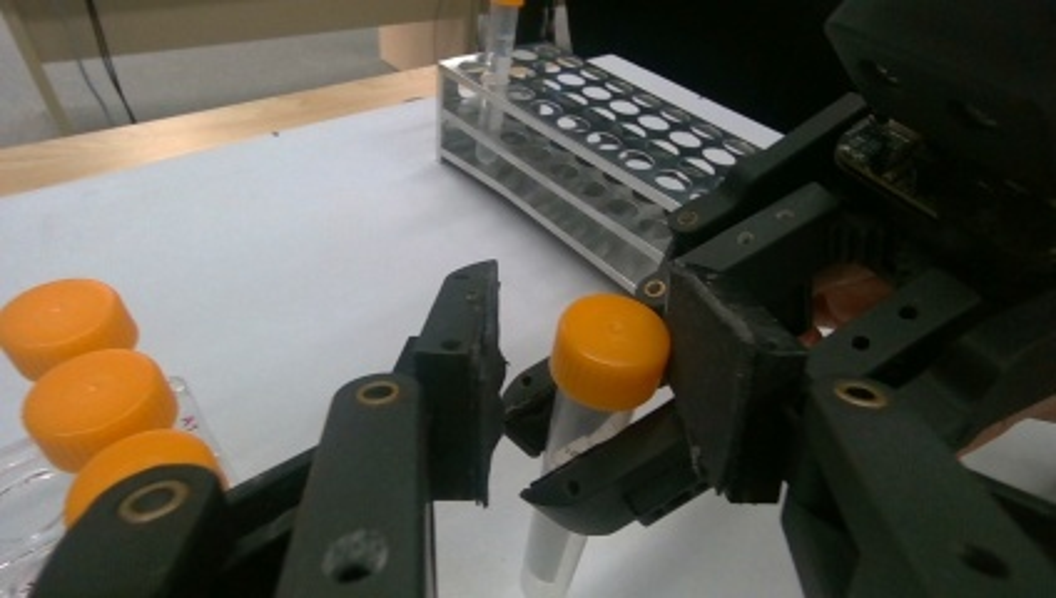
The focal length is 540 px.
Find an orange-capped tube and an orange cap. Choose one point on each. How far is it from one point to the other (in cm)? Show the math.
Orange-capped tube: pixel (153, 449), depth ≈ 8.8 cm
Orange cap: pixel (613, 342), depth ≈ 9.9 cm
Offset across the image ≈ 7.9 cm
Depth offset = 9.9 - 8.8 = 1.1 cm
Straight-line distance = sqrt(offset across the image^2 + depth offset^2) = sqrt(7.9^2 + 1.1^2) = 8.0 cm
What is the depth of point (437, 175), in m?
0.386
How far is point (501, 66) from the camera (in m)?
0.330
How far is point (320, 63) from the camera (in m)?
2.146
